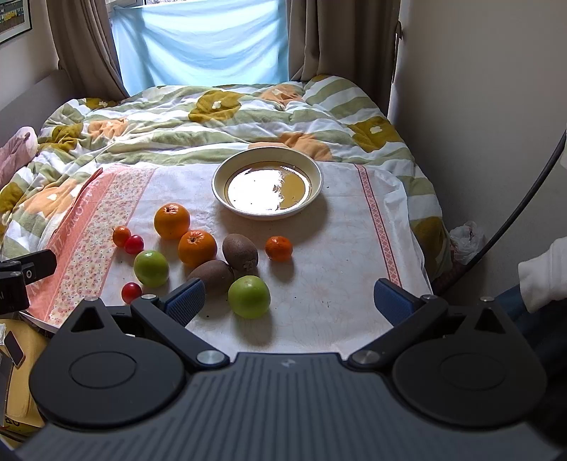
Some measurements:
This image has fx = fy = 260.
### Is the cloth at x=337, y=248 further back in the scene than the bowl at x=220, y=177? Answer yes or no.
no

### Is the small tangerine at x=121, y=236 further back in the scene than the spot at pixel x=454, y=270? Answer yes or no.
no

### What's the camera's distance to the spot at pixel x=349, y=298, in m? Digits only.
0.343

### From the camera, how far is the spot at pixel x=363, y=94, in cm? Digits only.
109.6

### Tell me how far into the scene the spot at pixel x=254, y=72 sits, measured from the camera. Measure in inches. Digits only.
58.2

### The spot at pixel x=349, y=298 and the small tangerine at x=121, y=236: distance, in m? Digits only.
0.369

